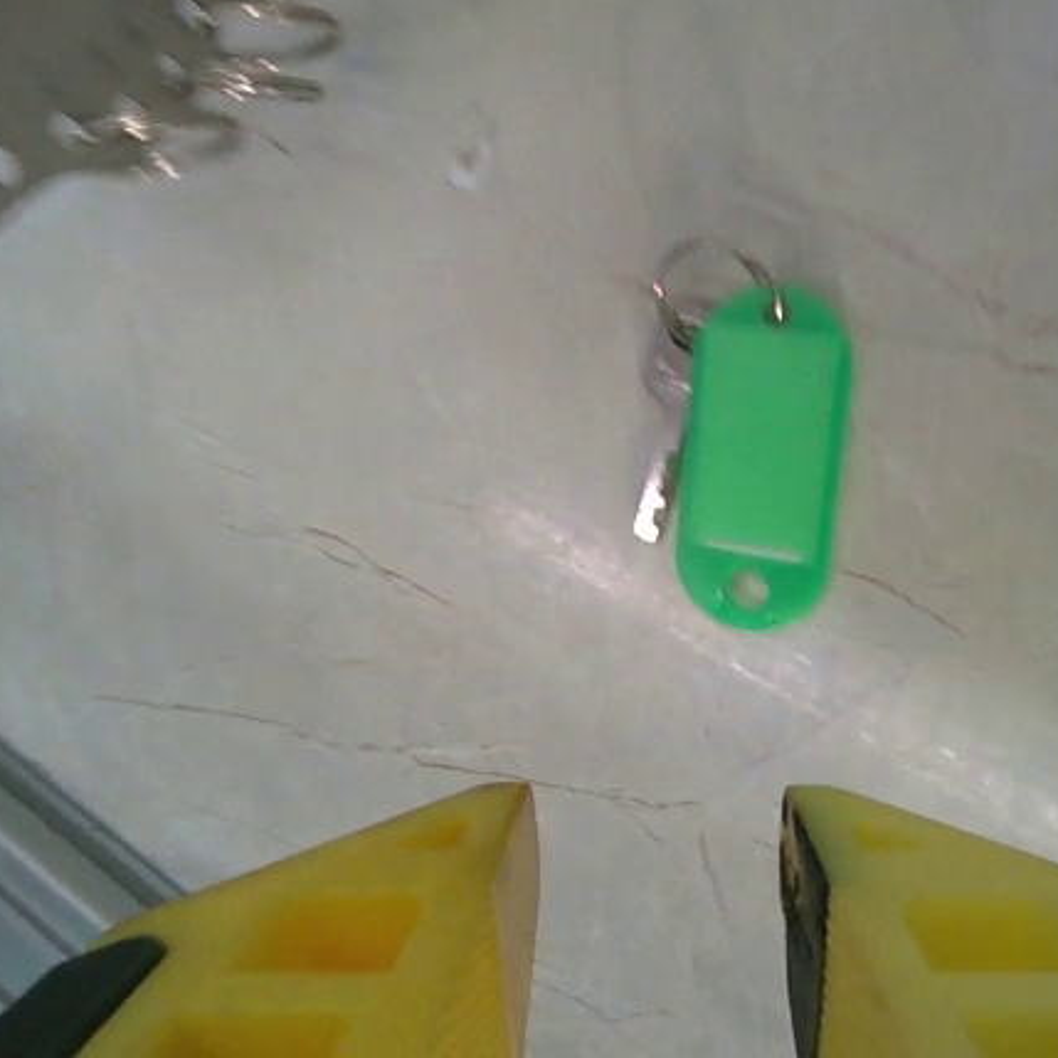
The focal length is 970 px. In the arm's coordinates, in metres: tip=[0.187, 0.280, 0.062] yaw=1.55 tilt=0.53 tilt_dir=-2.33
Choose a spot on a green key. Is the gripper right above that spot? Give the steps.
Green key: pixel (770, 381)
Spot straight below the gripper: (799, 673)
Gap right in the image ≈ -0.003 m
Gap up in the image ≈ 0.043 m
Image right, in the arm's axes = (cos(yaw), sin(yaw)) = (cos(1.55), sin(1.55)) = (0.021, 1.000)
Image up, in the arm's axes = (-sin(yaw), cos(yaw)) = (-1.000, 0.021)
Move = gap right × image right + gap up × image up = -0.003 × (0.021, 1.000) + 0.043 × (-1.000, 0.021) = (-0.043, -0.002) m
Target = tip + move = (0.187, 0.280) + (-0.043, -0.002) = (0.144, 0.278) m
Distance to move = √((-0.043)² + (-0.002)²) = 0.043 m
Lined up (within 0.02 m)? 0.043 ≥ 0.02, so no
